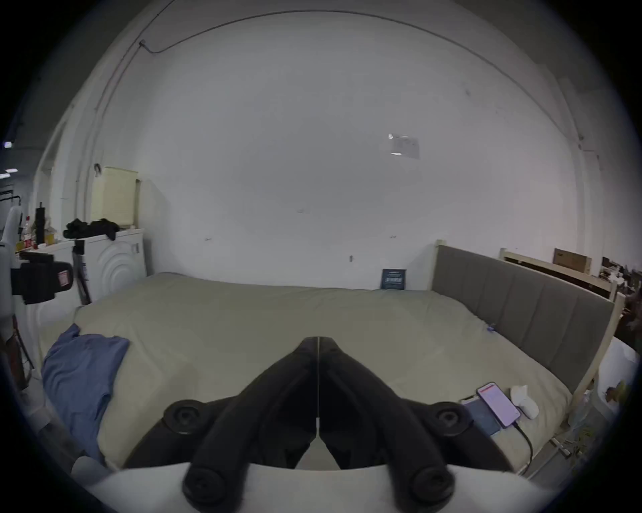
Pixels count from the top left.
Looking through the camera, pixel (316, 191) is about 1135 millimeters away.
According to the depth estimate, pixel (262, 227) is 1167 millimeters from the camera.
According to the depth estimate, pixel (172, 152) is 1048 millimeters from the camera.
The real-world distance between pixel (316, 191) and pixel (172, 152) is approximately 1221 millimeters.
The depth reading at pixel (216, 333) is 580 millimeters.
